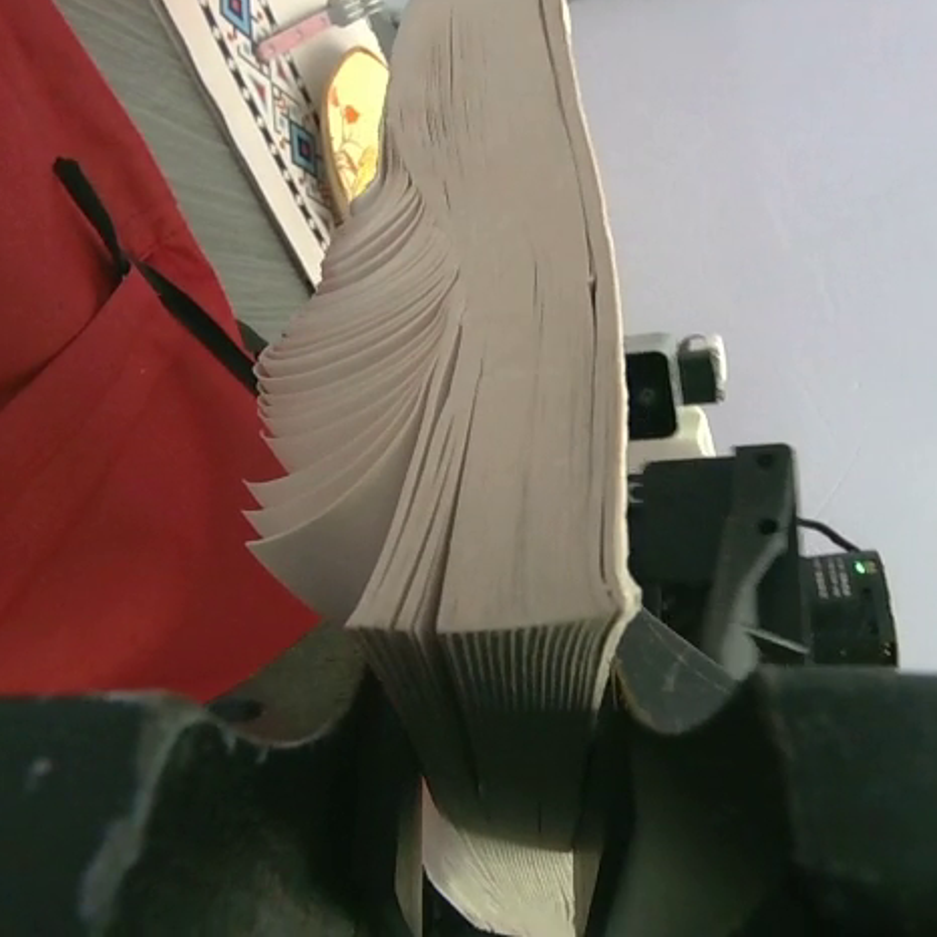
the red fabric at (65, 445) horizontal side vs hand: left
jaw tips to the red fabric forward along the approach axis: 96 millimeters
